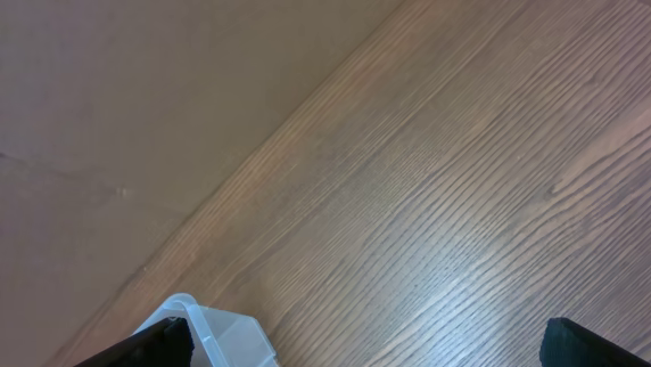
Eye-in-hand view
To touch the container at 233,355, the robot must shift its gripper 0.141 m to the left, 0.246 m down and 0.225 m forward.
